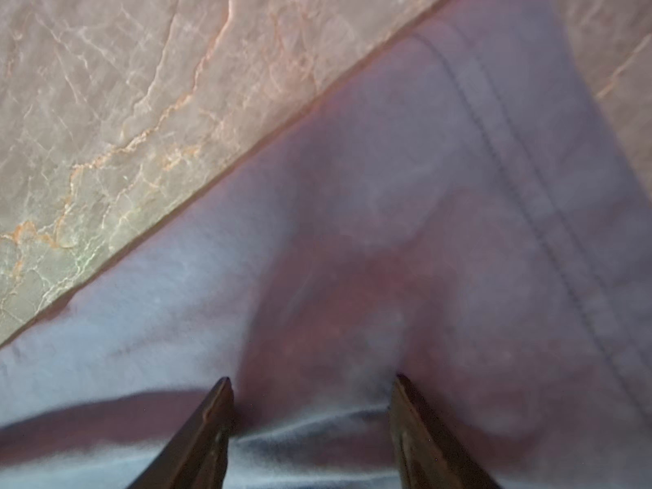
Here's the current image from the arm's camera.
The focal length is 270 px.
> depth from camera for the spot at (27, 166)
about 12.4 centimeters
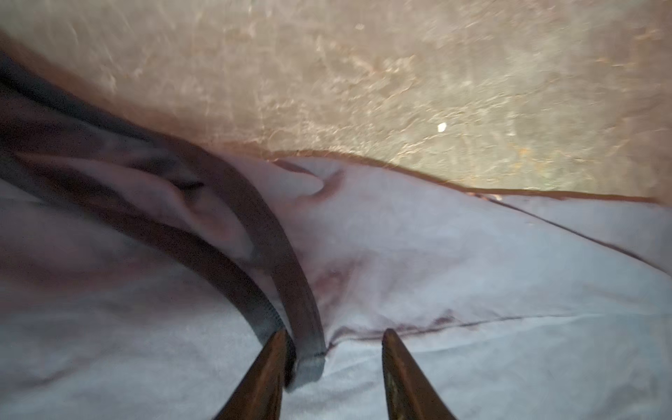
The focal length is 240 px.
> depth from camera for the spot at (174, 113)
about 14.0 centimeters
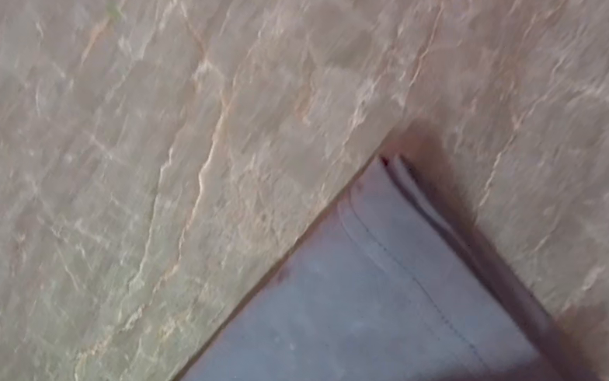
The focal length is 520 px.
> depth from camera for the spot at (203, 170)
about 24.2 centimeters
